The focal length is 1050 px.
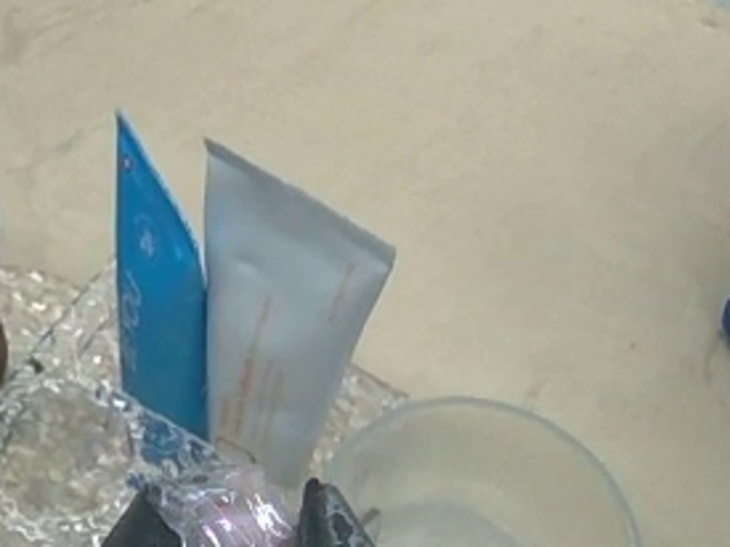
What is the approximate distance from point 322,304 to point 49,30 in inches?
11.91

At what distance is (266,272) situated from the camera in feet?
0.804

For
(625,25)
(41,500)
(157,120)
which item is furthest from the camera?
(625,25)

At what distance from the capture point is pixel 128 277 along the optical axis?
0.277 metres

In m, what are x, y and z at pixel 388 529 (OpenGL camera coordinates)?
(0.007, -0.076, -0.307)

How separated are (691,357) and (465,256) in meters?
0.098

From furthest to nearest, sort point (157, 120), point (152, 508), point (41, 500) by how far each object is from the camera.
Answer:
1. point (157, 120)
2. point (41, 500)
3. point (152, 508)

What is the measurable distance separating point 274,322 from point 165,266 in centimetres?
3.1

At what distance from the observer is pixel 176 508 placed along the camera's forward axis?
130mm

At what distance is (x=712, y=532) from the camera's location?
0.387m

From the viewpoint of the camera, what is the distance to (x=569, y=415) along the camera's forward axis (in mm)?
406

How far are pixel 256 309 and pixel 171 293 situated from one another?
2.4cm

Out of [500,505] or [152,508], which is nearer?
[152,508]

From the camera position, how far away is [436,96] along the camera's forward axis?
0.490 meters

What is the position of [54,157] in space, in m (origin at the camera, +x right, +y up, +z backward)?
(-0.133, 0.049, -0.442)

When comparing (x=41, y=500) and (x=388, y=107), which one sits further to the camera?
(x=388, y=107)

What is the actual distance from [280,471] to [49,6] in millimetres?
291

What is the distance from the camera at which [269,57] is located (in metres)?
0.491

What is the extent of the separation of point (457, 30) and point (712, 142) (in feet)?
0.419

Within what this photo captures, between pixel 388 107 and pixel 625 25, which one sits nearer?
pixel 388 107

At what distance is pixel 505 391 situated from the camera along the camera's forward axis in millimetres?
409

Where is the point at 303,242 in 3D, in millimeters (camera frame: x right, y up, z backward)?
(-14, 6, -233)

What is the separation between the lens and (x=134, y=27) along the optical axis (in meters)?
0.490
